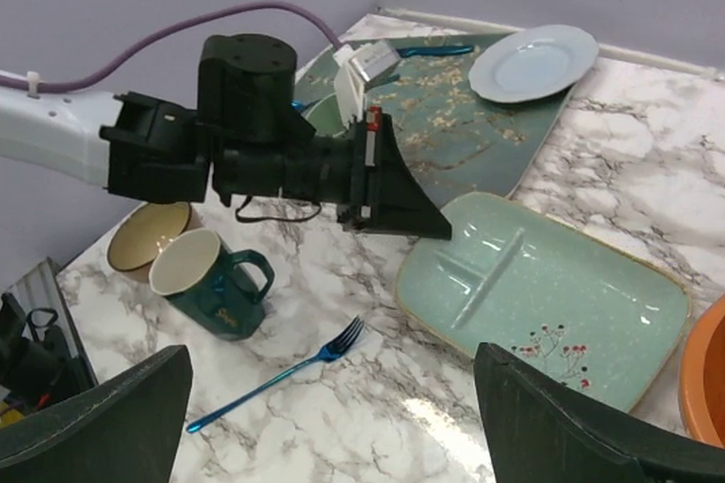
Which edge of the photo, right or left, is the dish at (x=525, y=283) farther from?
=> left
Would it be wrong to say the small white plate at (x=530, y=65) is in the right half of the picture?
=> no
